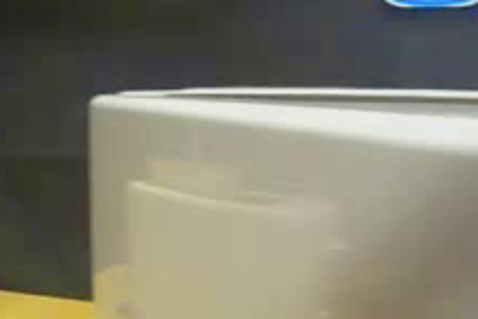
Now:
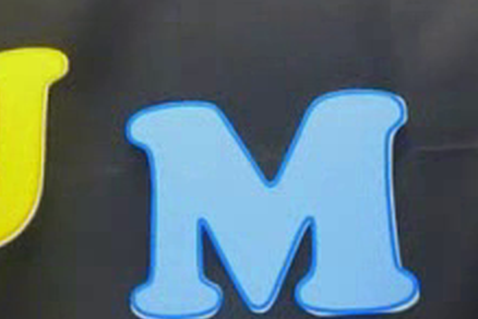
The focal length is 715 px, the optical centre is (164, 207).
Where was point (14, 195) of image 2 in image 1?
out of view
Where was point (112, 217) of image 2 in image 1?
out of view
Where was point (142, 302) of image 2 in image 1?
out of view
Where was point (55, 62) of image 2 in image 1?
out of view
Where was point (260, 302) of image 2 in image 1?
out of view
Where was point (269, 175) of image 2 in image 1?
out of view
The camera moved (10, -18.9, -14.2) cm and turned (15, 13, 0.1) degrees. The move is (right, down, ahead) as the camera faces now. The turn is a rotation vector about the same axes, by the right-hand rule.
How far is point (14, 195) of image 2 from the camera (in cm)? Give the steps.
Match in image 1: out of view, so can't triangulate
Depth by eye ≈ 89.9 cm
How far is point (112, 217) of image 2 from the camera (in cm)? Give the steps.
Match in image 1: out of view, so can't triangulate
Depth by eye ≈ 87.6 cm
